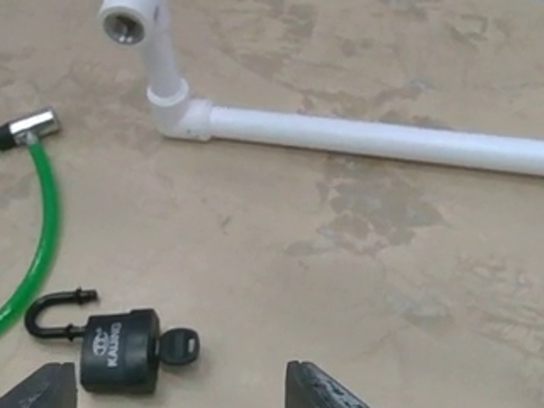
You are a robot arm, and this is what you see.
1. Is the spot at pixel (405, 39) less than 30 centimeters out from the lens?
no
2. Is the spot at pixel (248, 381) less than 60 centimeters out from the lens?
yes
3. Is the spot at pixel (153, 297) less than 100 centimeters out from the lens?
yes
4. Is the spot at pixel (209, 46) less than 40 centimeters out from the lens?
no
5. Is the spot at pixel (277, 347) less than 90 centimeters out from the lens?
yes
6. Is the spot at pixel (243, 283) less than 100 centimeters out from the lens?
yes
